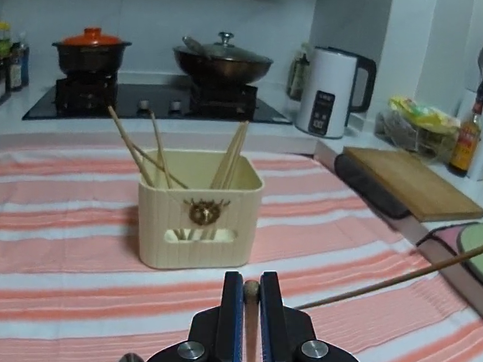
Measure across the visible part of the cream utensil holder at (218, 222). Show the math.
Physical size ≈ 15.3 cm
Edge pixels: (138, 209), (258, 209)
Size in pixels = 258 - 138 = 120 px
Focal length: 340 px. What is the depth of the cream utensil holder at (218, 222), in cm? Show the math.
Depth = focal length · physical size / size in pixels = 340 · 15.3 / 120 = 43.4 cm
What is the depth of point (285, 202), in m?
0.67
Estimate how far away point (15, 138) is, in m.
0.64
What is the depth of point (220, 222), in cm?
43.6
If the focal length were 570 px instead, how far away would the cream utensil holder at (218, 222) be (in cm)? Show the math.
Depth = focal length · physical size / size in pixels = 570 · 15.3 / 120 = 72.7 cm
